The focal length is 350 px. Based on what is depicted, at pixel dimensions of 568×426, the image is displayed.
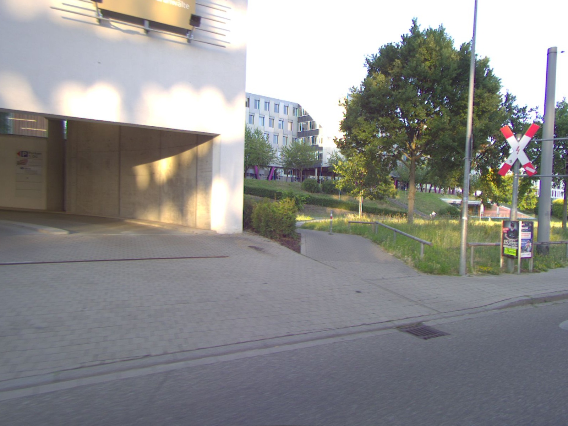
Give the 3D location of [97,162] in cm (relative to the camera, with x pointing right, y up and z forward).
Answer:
(-877, 227, 1655)

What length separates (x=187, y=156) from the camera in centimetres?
1403

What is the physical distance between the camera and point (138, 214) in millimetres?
15788

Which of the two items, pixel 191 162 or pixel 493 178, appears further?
pixel 493 178

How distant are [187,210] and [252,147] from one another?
58.6 metres

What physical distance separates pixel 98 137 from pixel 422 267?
601 inches

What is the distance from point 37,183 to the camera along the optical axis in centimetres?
1818

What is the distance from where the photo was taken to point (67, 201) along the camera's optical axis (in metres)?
16.9

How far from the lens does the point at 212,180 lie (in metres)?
12.9

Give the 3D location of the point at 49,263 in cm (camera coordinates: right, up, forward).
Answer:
(-468, -98, 701)

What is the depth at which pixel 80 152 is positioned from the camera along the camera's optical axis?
16.7m

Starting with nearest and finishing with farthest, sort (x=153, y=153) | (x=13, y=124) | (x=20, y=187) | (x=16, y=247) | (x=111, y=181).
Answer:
(x=16, y=247) < (x=153, y=153) < (x=111, y=181) < (x=20, y=187) < (x=13, y=124)

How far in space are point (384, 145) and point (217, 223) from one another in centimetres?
1126

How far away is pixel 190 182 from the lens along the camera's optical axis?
13.9 m

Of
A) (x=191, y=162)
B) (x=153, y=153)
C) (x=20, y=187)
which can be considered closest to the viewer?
(x=191, y=162)

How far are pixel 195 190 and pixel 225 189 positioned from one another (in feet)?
5.26

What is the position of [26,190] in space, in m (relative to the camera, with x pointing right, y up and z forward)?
(-13.15, 1.10, 18.03)

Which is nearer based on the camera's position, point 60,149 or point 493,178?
point 60,149

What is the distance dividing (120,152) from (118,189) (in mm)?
1640

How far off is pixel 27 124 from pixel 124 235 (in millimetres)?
68255

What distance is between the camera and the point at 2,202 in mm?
17628

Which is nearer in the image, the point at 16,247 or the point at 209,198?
the point at 16,247

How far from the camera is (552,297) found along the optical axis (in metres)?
6.46
